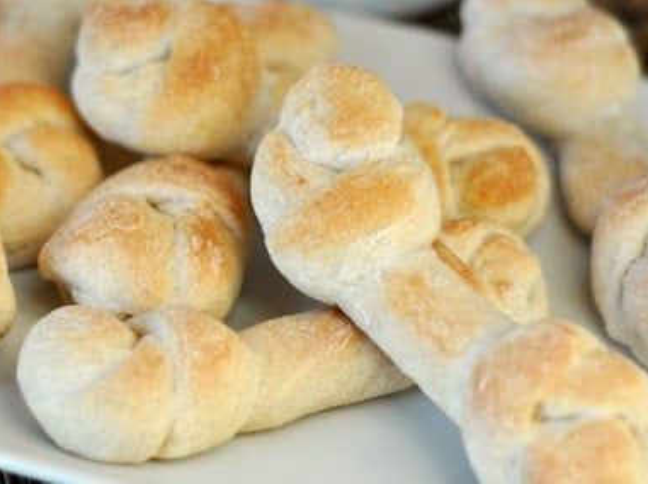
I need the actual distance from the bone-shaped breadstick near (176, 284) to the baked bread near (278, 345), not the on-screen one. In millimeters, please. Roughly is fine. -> roughly 29 millimeters
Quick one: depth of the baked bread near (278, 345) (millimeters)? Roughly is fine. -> roughly 524 millimeters
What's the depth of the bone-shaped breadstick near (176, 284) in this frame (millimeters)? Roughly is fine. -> roughly 533 millimeters
